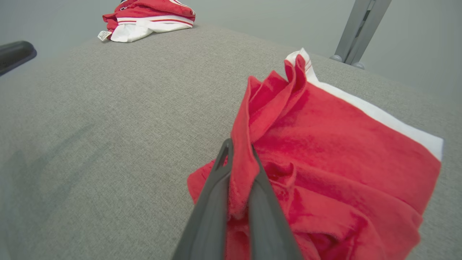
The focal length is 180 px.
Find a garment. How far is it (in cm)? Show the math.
Pixel: (140, 17)
Edge pixels: (104, 21), (194, 21)
Apparent span = 194 - 104 = 90 px
True span ≈ 20.3 cm
Depth = focal length × true span / apparent span = 180 × 20.3 / 90 = 40.6 cm
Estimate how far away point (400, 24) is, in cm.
41.6
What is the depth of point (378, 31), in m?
0.454
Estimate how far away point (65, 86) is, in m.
0.286
